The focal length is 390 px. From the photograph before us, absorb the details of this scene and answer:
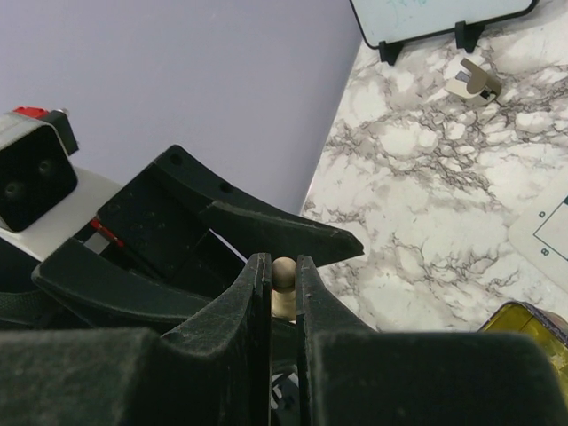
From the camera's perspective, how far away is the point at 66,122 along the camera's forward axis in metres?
0.19

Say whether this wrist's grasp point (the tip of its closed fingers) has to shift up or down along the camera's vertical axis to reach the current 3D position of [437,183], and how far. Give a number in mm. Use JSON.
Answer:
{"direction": "up", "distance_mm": 55}

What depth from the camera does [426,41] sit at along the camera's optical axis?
554 mm

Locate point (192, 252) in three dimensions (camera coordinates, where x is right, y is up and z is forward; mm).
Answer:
(-51, -22, 216)

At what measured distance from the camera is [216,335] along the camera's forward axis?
75mm

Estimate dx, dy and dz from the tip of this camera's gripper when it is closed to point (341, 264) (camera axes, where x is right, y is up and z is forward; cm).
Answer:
(8.4, -5.6, 41.4)

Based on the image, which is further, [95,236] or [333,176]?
[333,176]

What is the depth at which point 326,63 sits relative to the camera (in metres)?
0.75

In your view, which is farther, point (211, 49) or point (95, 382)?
point (211, 49)

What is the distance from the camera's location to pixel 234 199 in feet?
0.68

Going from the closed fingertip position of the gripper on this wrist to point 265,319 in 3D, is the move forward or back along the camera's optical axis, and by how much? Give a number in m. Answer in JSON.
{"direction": "back", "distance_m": 0.064}

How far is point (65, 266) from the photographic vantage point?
6.47 inches

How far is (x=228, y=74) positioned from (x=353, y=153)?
10.30 inches

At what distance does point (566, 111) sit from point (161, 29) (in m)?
0.57

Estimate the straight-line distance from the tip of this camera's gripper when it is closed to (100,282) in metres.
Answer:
0.08

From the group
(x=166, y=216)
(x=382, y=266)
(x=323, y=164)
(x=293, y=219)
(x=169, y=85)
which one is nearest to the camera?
(x=293, y=219)

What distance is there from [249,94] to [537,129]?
473 millimetres

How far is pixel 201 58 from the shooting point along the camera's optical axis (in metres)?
0.66

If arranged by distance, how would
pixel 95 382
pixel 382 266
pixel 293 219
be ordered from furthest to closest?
1. pixel 382 266
2. pixel 293 219
3. pixel 95 382

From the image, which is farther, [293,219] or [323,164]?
[323,164]

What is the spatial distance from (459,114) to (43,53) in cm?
57.8

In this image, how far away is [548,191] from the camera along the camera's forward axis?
33.8 centimetres

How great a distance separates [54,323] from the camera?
23.5cm

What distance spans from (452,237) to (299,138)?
40.9 cm

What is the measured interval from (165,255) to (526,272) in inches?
12.17

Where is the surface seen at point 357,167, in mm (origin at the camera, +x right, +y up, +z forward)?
(115, 72, 603)

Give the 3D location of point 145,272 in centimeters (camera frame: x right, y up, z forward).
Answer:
(-7.1, -3.0, 20.0)
